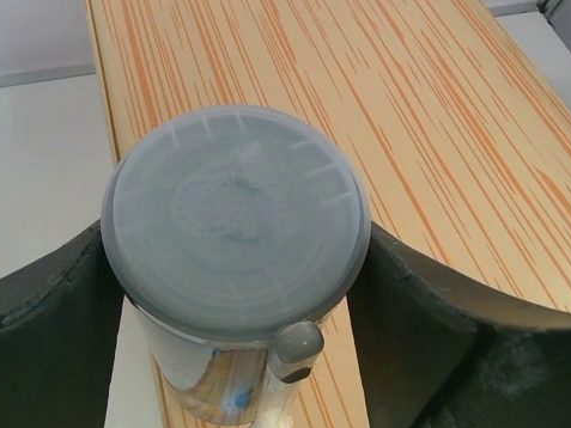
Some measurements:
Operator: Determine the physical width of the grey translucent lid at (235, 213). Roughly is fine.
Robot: Approximately 6 centimeters.
